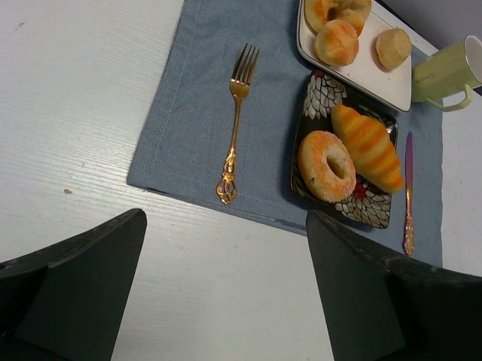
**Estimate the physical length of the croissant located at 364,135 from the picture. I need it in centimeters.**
Probably 14.5cm.

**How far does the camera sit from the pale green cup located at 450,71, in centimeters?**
47.8cm, roughly.

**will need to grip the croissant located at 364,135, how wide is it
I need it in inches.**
About 2.3in.

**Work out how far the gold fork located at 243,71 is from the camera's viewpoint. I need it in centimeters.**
About 38.1cm from the camera.

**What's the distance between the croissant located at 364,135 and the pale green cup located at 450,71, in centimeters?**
Roughly 22.3cm in a straight line.

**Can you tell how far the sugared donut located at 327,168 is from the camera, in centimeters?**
Its depth is about 37.0cm.

